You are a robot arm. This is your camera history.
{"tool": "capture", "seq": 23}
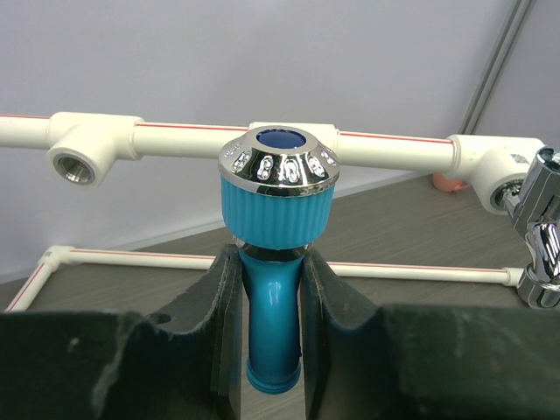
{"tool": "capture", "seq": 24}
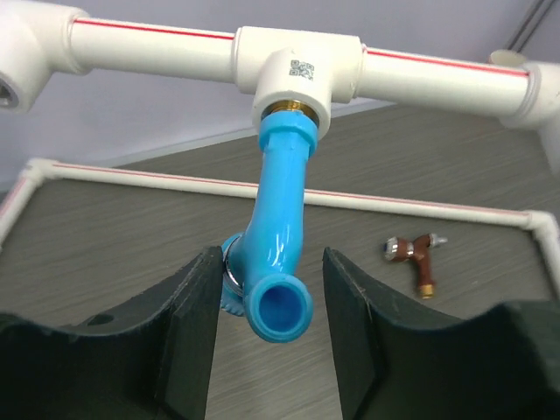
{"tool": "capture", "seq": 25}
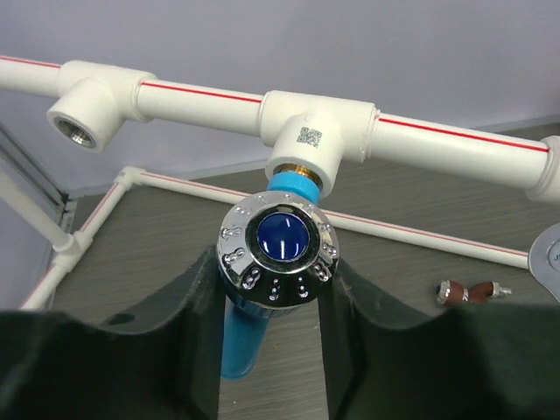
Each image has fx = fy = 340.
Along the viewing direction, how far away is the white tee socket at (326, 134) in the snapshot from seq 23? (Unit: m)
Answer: Around 0.248 m.
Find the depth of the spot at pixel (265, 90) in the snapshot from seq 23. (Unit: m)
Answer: Around 0.627 m.
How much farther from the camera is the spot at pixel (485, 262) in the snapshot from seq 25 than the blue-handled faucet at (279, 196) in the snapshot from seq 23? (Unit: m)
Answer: 0.450 m.
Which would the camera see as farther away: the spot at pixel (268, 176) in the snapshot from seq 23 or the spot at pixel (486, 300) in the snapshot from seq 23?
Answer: The spot at pixel (486, 300) in the snapshot from seq 23.
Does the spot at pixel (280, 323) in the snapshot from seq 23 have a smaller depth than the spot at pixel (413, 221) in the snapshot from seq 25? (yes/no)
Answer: Yes.
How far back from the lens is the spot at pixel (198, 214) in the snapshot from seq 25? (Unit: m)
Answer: Around 0.641 m.
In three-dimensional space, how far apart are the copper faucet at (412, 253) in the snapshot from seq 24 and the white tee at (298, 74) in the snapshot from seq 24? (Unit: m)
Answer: Around 0.440 m.
